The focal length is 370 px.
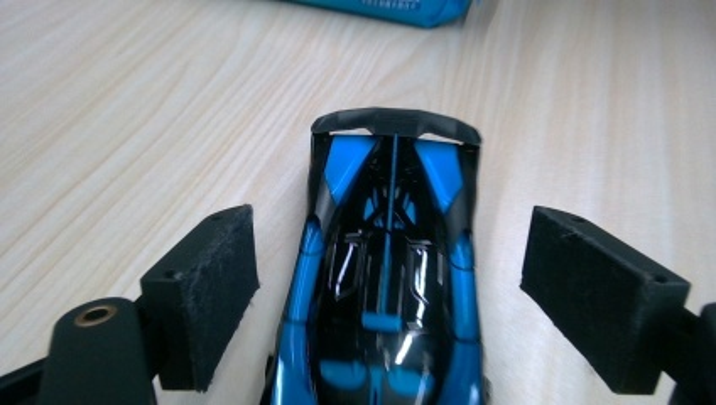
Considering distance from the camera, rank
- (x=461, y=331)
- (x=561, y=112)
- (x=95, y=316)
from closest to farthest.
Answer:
(x=95, y=316) < (x=461, y=331) < (x=561, y=112)

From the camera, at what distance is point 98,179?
178 mm

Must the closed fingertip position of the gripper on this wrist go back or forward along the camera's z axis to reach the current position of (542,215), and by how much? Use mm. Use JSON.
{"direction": "back", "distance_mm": 23}

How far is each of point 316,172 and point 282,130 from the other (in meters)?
0.061

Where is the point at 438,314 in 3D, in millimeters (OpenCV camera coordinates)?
(26, 36, 117)

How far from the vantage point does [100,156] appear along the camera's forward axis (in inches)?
7.34

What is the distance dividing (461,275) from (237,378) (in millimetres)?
87

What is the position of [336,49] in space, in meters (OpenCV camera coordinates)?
(-0.013, -0.096, 0.230)

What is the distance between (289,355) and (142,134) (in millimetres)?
150

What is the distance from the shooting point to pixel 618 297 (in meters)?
0.069

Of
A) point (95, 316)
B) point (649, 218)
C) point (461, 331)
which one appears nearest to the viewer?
point (95, 316)

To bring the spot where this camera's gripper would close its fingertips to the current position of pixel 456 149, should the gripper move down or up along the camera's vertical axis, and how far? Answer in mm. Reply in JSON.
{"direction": "up", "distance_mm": 29}

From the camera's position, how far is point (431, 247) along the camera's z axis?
0.127 metres

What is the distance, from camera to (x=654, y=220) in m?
0.162

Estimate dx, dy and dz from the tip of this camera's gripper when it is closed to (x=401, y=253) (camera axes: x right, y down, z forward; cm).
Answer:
(0.5, 1.0, 1.1)

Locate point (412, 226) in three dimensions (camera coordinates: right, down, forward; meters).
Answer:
(0.019, 0.009, 0.130)

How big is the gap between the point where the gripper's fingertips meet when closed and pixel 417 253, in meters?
0.019

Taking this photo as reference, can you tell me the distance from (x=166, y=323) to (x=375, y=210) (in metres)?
0.082

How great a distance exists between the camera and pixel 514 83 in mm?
211

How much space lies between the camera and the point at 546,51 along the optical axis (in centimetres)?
22.6

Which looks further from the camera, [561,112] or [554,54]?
[554,54]

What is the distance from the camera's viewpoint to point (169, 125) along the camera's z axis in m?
0.197

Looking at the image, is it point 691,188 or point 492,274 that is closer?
point 492,274

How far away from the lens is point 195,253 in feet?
0.237

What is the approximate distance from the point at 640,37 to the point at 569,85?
0.239 ft

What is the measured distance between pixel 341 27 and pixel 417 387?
0.721 feet

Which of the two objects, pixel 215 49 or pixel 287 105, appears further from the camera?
pixel 215 49
